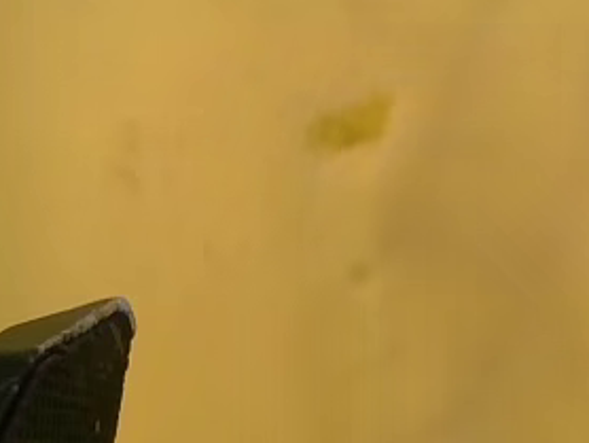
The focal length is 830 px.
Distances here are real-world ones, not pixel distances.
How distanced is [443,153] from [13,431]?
0.122 meters

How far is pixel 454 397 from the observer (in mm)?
153

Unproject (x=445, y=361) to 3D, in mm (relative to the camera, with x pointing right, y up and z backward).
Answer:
(29, -27, -156)

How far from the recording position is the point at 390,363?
0.516ft

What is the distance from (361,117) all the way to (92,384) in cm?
10.2

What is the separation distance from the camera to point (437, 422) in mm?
151

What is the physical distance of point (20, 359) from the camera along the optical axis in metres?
0.075

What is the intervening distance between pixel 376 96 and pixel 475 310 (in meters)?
0.051

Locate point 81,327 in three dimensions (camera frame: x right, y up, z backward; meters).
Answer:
(-0.023, -0.011, -0.089)

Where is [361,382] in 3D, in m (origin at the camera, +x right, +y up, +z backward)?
(0.013, -0.031, -0.156)

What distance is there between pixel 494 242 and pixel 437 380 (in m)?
0.031

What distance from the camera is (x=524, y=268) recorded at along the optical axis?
16.2 centimetres

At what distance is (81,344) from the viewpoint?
8.8cm

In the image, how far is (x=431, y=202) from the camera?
0.170m

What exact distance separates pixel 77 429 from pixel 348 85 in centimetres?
11.3

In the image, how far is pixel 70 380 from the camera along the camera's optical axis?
0.083m

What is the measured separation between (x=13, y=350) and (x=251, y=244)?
9.3cm

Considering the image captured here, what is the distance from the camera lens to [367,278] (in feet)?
0.540
